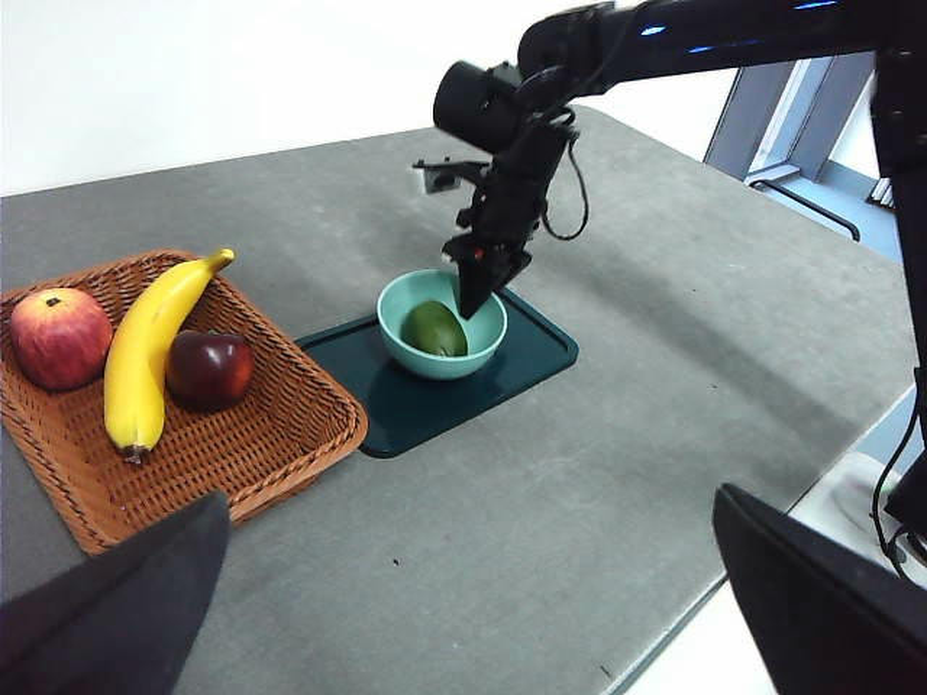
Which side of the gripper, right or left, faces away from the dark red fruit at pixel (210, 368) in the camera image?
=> right
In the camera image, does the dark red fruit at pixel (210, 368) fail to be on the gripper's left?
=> no
